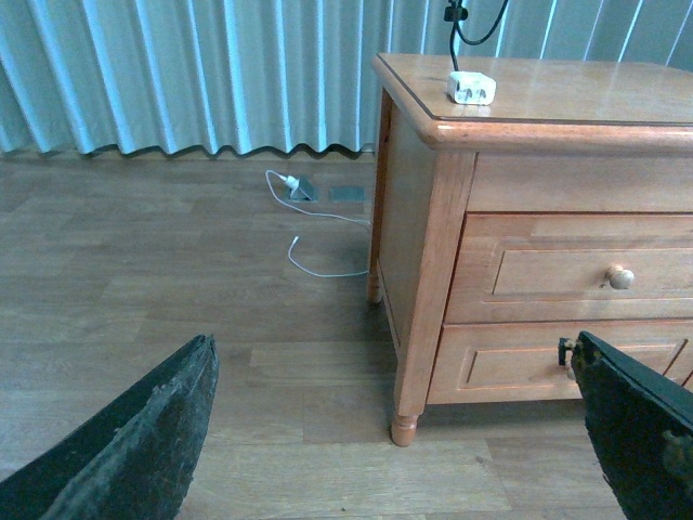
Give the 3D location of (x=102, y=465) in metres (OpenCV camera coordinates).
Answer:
(-0.036, 0.029, 0.063)

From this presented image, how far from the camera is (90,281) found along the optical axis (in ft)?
3.34

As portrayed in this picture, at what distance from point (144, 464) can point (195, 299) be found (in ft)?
3.13

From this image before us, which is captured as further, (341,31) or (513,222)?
(341,31)

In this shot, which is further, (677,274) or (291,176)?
(291,176)

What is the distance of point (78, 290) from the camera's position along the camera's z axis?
3.233ft

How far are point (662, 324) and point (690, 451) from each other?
58.6 cm

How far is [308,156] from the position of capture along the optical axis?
5.806 feet

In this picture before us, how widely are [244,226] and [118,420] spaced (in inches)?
48.20

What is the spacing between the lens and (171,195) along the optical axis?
142.3cm

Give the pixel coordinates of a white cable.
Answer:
[316, 274]

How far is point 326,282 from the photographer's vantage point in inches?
40.83

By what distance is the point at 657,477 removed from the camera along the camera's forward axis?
0.243 feet

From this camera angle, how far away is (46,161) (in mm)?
1657

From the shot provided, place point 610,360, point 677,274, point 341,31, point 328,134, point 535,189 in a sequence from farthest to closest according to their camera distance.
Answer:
point 328,134 → point 341,31 → point 677,274 → point 535,189 → point 610,360

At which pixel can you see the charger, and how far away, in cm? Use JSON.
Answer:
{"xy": [473, 88], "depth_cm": 40.7}

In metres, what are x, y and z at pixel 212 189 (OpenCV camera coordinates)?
(-0.455, -0.263, 1.474)

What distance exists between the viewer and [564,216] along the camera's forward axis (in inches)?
17.36

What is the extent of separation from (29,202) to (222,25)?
2.762 ft
